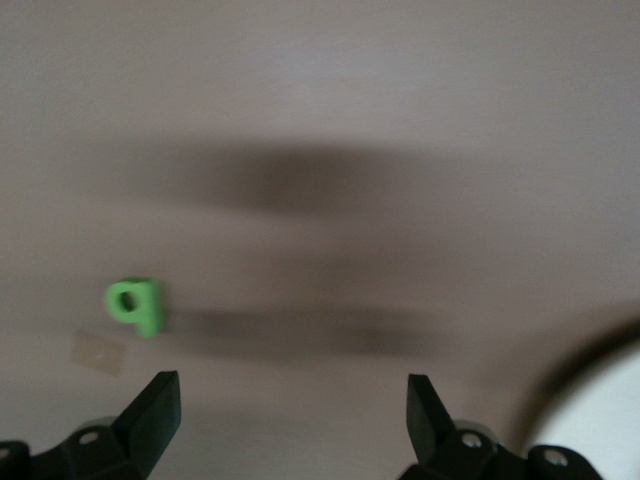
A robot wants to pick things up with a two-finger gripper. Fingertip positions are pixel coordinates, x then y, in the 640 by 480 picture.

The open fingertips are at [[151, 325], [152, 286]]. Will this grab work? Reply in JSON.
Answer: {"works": false, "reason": "too_narrow"}

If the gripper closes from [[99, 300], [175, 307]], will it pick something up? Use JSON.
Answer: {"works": true}

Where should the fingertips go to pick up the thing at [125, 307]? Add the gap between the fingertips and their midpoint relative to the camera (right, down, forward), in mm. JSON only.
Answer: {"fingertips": [[96, 304], [178, 306]], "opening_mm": 47, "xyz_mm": [-103, 35, 213]}

